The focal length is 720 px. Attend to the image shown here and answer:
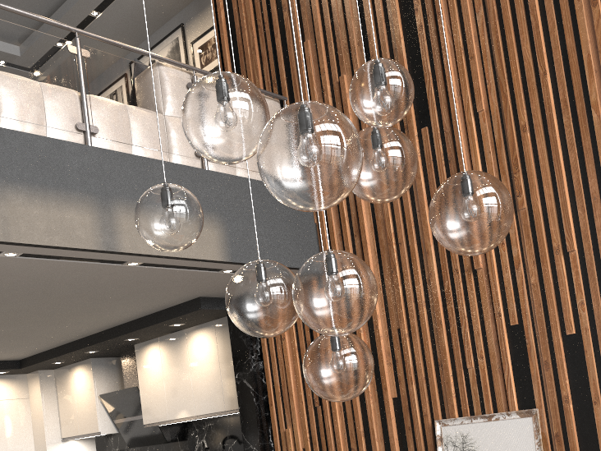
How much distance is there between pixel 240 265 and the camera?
487cm

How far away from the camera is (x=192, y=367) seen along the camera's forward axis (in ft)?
21.2

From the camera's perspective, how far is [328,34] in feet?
18.2

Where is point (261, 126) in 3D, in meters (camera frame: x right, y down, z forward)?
(-0.09, -0.24, 1.85)

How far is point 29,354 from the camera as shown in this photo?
7.60m

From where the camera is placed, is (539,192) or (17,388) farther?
(17,388)

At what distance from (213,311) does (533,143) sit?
2869 mm

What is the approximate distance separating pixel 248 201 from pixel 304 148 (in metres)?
3.48

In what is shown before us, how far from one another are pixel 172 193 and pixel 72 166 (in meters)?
2.34

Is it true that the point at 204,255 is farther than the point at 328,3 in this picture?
No

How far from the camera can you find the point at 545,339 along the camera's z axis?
4.03 meters

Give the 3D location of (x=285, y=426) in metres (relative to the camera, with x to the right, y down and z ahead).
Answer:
(-0.13, 1.56, 5.47)

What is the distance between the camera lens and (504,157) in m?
4.37

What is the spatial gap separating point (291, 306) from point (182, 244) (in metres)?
0.37

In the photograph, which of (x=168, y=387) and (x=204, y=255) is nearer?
(x=204, y=255)

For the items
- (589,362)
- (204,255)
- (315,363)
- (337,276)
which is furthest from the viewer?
(204,255)

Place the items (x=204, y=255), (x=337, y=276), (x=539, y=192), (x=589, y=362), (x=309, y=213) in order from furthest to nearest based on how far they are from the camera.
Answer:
(x=309, y=213)
(x=204, y=255)
(x=539, y=192)
(x=589, y=362)
(x=337, y=276)

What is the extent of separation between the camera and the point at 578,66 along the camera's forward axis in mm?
4135

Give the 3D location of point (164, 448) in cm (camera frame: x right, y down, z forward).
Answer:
(-145, 233, 738)

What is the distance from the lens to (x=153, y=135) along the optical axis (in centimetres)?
471

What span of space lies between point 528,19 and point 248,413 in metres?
3.37

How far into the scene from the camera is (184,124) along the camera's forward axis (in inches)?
73.1

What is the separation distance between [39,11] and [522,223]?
570cm
